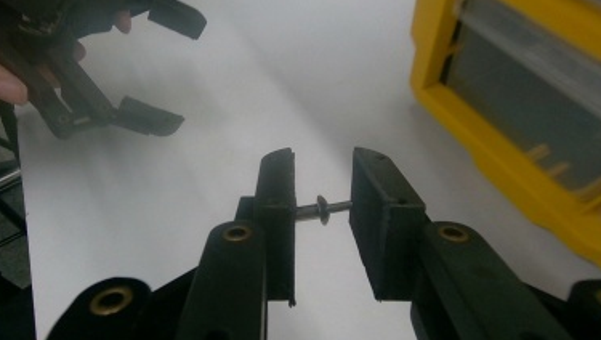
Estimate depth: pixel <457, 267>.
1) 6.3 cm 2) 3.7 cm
1
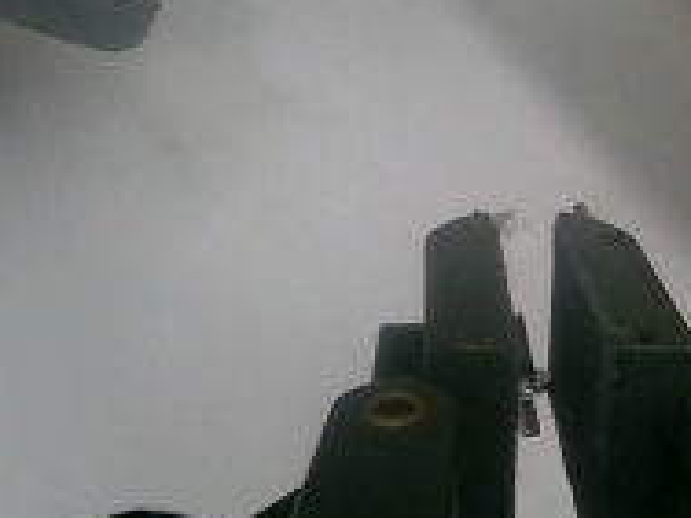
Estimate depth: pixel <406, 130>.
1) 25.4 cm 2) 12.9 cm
1
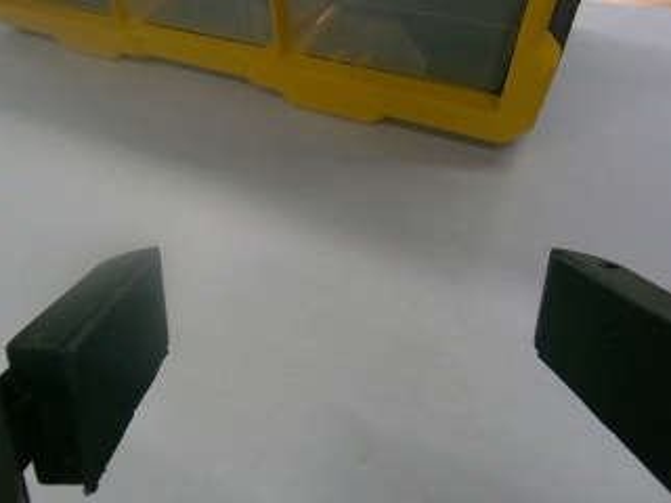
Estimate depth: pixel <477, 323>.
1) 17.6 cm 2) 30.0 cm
1
